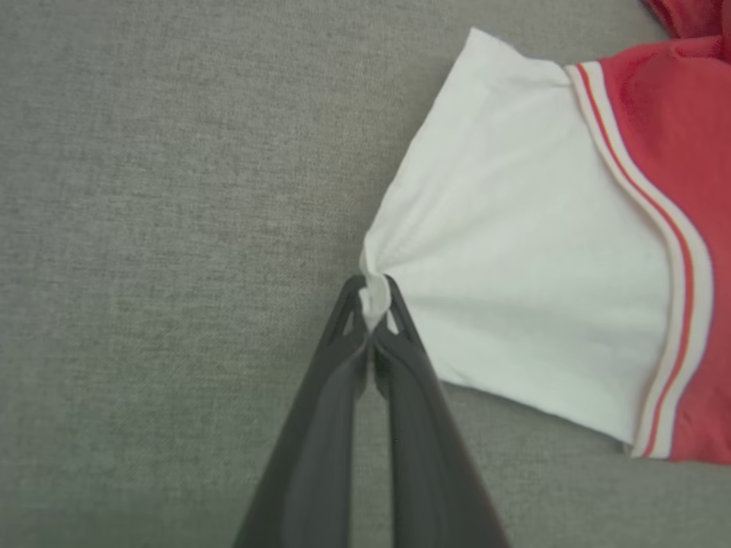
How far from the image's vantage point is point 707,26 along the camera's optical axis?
0.182 m

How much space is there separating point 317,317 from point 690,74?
18.4 centimetres

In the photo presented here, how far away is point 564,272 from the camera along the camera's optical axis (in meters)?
0.132

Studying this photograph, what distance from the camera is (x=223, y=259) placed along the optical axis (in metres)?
0.115

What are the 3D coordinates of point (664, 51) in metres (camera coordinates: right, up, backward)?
(0.135, 0.100, -0.161)

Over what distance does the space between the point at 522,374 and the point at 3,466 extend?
159mm

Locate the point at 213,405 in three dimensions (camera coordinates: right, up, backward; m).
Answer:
(-0.044, -0.038, -0.108)

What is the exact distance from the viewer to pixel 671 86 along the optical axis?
152 mm

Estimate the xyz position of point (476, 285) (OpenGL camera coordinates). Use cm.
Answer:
(3.7, -0.4, -12.6)

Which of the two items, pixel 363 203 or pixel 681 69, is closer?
pixel 363 203

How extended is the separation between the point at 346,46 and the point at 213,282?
0.343ft

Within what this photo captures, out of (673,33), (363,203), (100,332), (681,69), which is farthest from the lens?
(673,33)

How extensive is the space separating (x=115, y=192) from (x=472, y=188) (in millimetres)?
120

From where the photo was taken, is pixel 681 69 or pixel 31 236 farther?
pixel 681 69

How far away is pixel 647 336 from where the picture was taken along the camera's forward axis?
13.7cm

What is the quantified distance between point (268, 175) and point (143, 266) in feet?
0.159

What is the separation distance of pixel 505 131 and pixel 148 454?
16.4 centimetres

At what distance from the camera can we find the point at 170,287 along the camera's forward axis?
110 millimetres

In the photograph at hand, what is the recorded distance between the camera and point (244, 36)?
134mm

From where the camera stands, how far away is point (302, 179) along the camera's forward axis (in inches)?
4.95

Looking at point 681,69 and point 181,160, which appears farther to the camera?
point 681,69

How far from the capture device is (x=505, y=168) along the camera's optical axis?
0.142 metres

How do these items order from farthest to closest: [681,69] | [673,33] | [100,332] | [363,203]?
1. [673,33]
2. [681,69]
3. [363,203]
4. [100,332]
